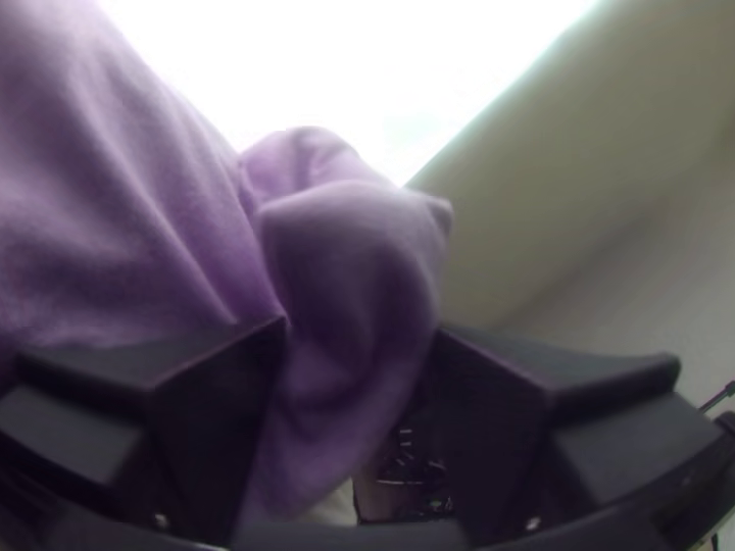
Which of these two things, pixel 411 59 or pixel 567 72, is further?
pixel 567 72

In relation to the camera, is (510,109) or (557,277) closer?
(510,109)

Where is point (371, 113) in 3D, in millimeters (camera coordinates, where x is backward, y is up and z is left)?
(-384, 191, -5)

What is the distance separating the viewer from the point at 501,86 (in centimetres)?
38.9

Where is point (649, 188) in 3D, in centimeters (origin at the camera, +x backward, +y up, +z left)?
(-74.4, 21.8, -81.9)

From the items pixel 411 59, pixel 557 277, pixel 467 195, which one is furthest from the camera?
pixel 557 277

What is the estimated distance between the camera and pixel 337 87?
1.121 feet

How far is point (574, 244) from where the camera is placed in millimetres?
868

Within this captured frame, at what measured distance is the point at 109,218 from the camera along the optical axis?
0.067 metres

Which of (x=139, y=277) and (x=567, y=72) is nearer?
(x=139, y=277)

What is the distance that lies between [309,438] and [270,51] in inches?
13.19

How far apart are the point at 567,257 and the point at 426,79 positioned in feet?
2.602

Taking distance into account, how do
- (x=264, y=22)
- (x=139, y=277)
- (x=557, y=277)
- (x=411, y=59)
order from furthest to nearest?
(x=557, y=277) > (x=411, y=59) > (x=264, y=22) > (x=139, y=277)

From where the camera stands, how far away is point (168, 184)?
83 mm

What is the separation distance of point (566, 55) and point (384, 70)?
0.261 metres

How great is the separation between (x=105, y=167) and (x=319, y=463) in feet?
0.330

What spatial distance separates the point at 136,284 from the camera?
0.232 ft

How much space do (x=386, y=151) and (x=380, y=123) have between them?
0.157ft

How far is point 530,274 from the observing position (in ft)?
3.041

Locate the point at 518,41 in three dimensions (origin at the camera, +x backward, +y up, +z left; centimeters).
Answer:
(-33.6, 28.4, -19.4)

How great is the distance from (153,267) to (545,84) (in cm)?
50.4

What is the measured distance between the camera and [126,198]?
0.229 ft

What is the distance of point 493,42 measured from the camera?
1.090 ft
